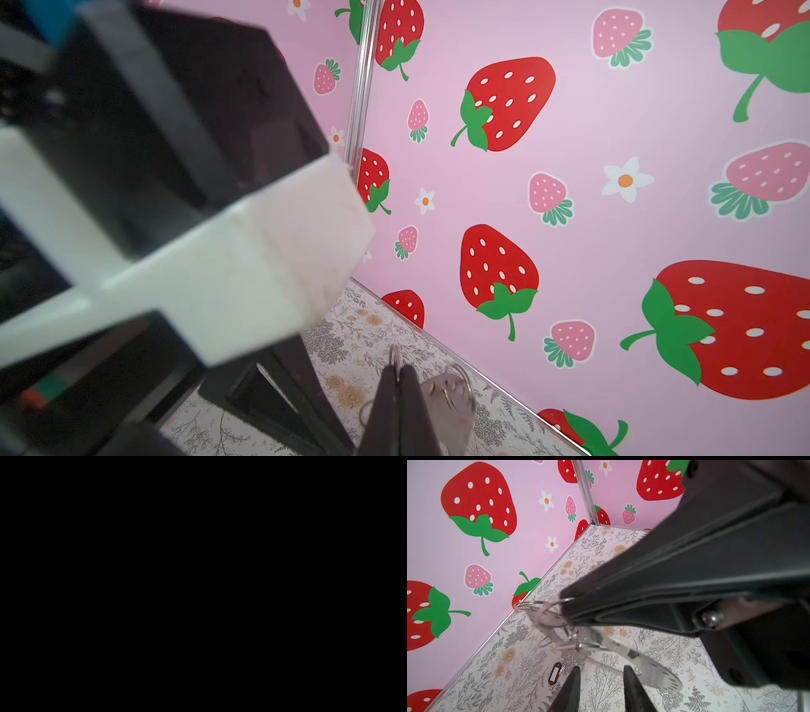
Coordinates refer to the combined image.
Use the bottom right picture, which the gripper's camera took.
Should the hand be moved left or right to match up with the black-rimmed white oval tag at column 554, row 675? left
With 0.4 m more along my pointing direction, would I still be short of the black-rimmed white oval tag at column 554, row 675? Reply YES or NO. NO
